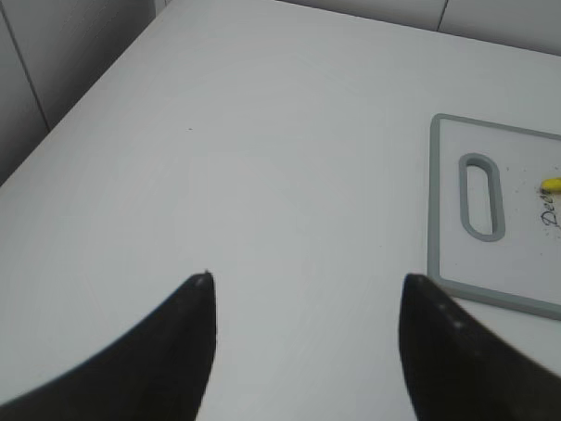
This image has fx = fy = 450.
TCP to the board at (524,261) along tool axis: 254 millimeters
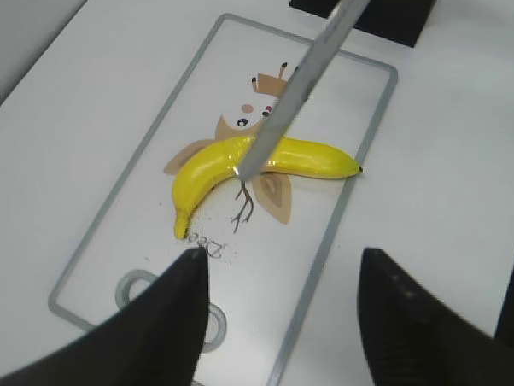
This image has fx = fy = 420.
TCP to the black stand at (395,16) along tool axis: 409 millimeters
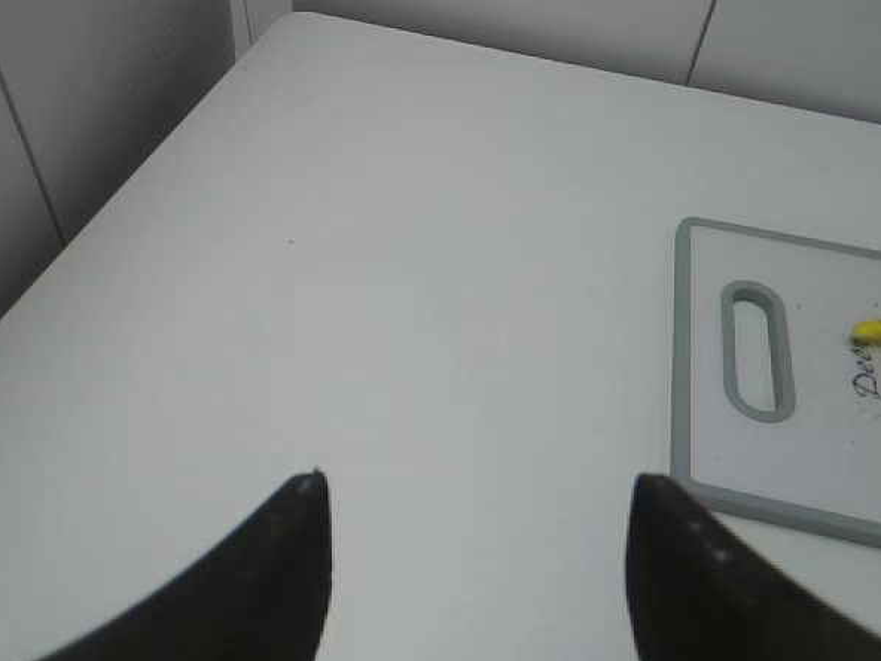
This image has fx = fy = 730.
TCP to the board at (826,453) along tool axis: 255 millimeters
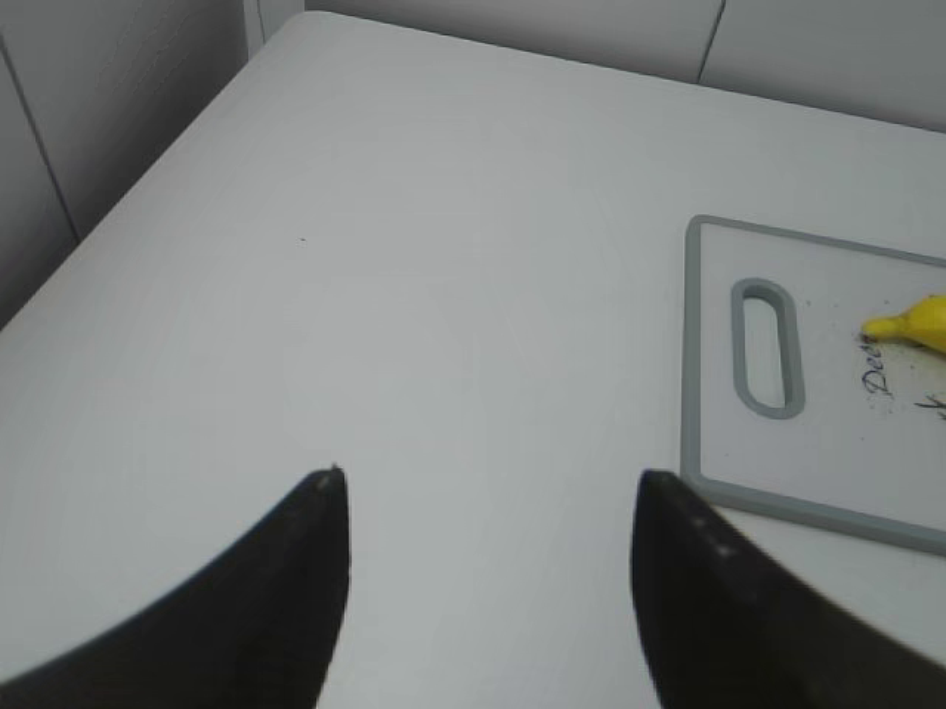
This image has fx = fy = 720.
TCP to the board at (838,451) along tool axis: 253 millimeters
